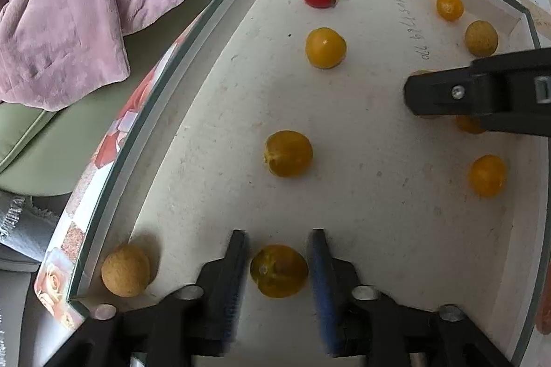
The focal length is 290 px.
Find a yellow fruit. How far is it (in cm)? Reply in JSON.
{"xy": [277, 267], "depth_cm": 10.9}
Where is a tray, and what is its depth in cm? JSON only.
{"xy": [393, 202], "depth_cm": 13.2}
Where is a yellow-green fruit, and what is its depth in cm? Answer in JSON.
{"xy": [126, 269], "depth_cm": 10.9}
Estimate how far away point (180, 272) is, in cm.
12.7
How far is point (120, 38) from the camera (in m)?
0.360
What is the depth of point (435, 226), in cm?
12.8
